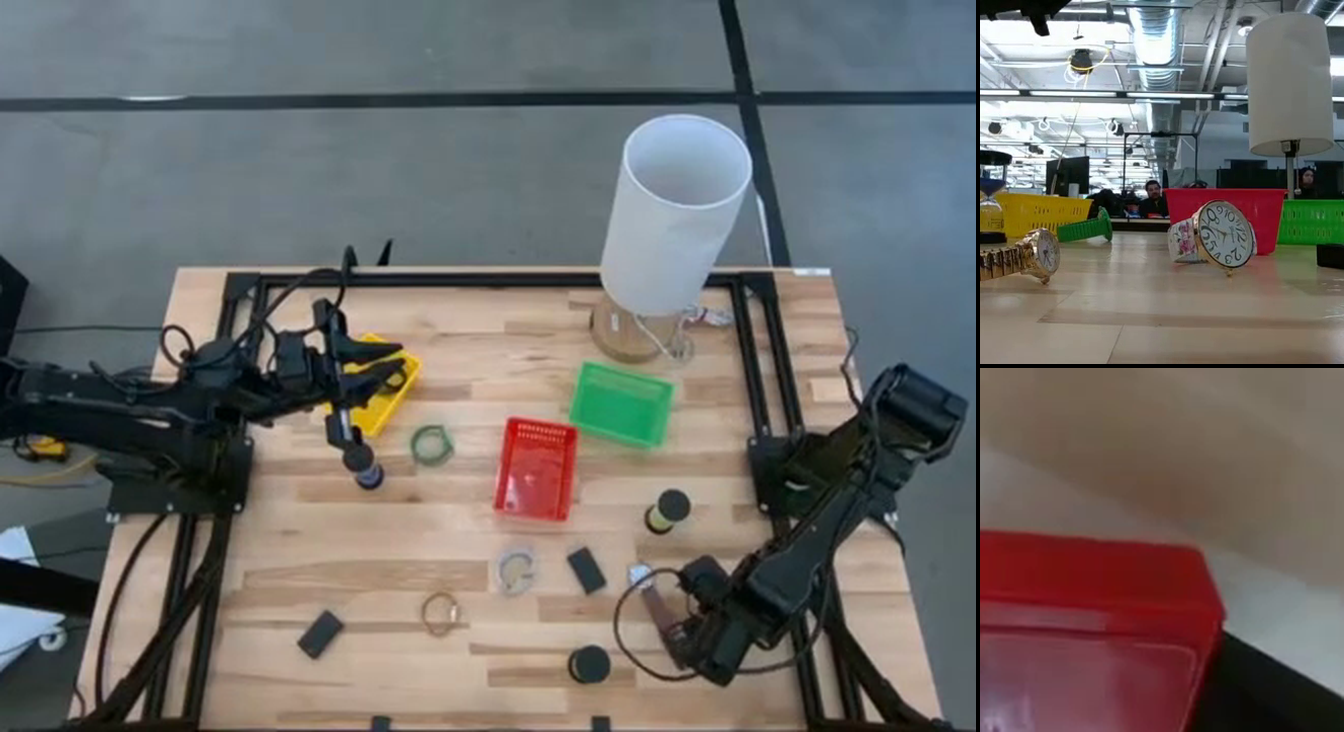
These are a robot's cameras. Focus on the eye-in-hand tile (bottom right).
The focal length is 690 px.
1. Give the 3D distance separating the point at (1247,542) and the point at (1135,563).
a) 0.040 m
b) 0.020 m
b) 0.020 m
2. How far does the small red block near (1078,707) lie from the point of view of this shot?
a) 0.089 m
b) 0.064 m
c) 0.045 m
a) 0.089 m
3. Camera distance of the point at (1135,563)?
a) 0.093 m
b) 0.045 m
a) 0.093 m
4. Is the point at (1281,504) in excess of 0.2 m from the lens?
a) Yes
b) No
b) No
